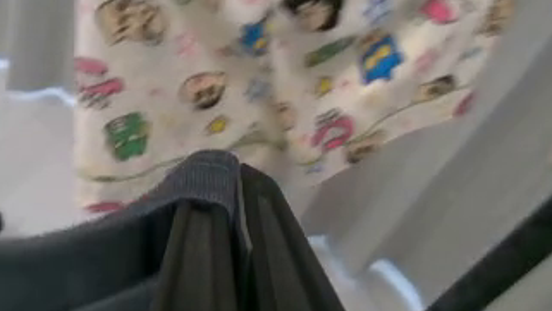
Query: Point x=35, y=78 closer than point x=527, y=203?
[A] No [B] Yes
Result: A
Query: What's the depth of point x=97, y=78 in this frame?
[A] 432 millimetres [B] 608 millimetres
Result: A
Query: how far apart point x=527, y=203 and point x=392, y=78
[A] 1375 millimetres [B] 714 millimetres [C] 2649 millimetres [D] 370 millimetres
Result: B
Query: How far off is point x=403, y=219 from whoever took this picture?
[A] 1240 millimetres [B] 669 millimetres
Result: A
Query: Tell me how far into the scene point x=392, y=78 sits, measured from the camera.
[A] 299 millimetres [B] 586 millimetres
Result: B
